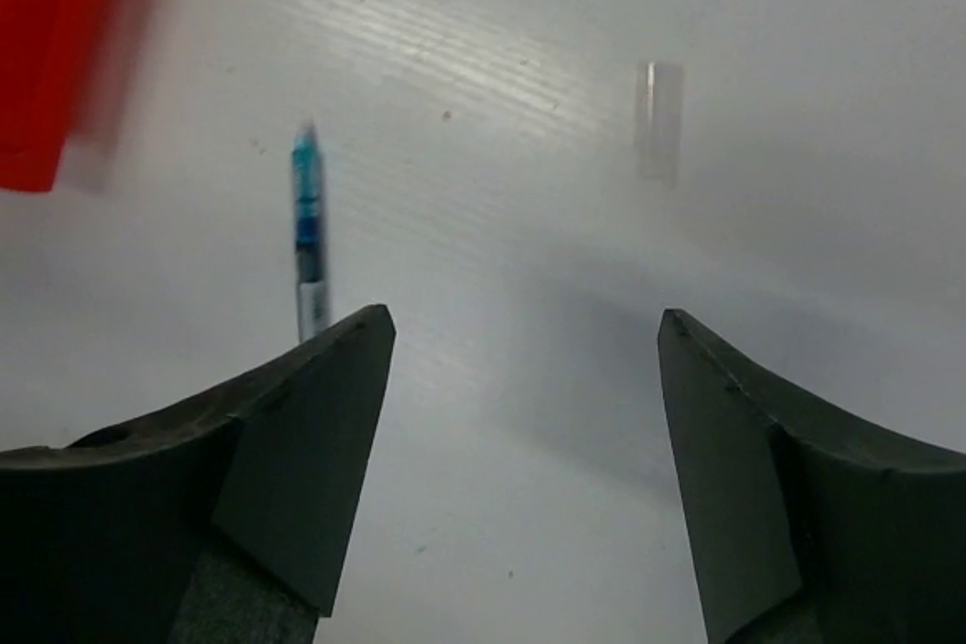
To be in line with the thin blue translucent plastic pen, the fingertips should slide 8.6 cm to the left.
In the pointing direction, the distance still to close between the jaws and the thin blue translucent plastic pen is 6.7 cm.
